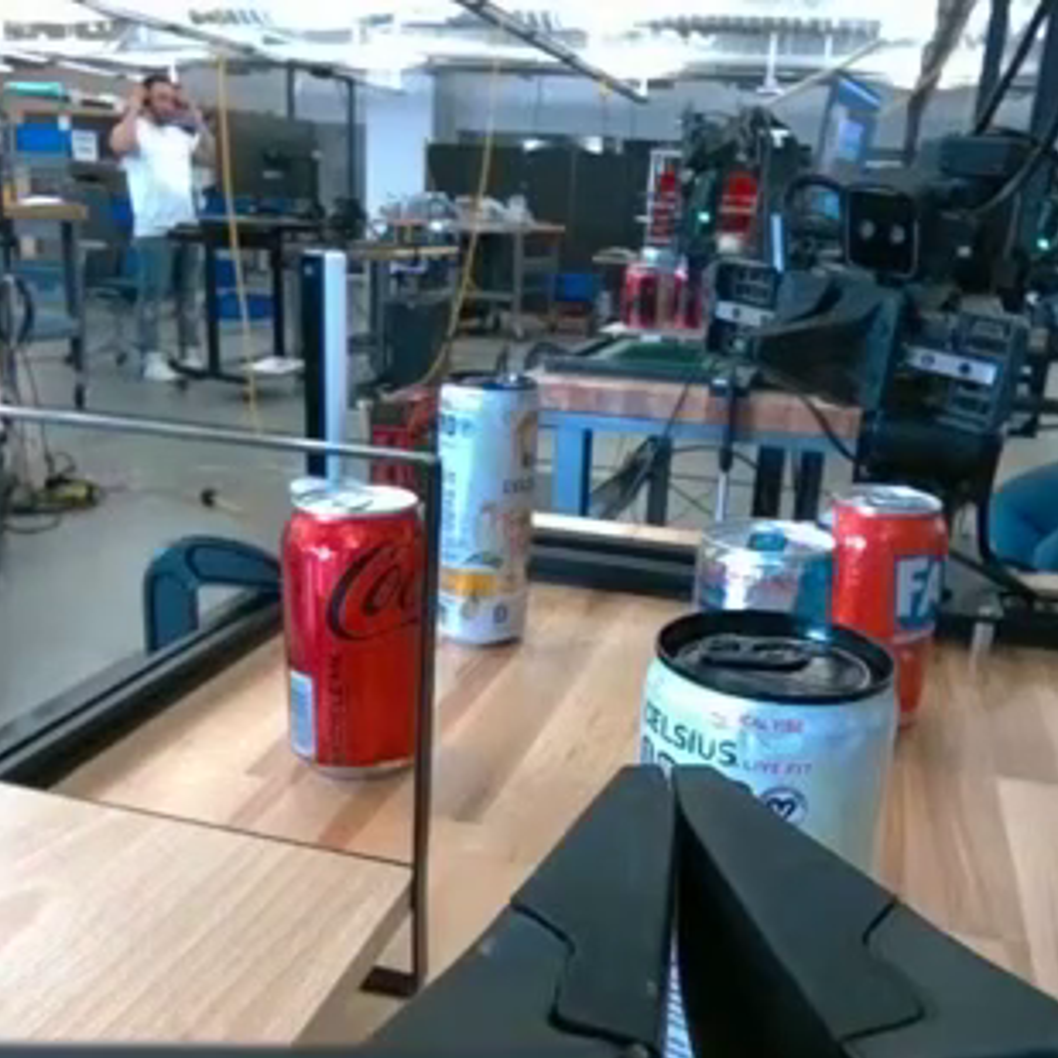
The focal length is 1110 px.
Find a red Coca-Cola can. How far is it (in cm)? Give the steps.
Position in the image: (354, 570)
Endpoints: (352, 484), (352, 775)
Span in pixels = 775 - 484 = 291 px
True span ≈ 12.9 cm
Depth = focal length × true span / span in pixels = 1110 × 12.9 / 291 = 49.2 cm
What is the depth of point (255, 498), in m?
4.240
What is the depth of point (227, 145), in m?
4.605
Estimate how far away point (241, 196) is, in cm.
475.2
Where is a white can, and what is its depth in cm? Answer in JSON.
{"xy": [765, 700], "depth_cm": 22.7}
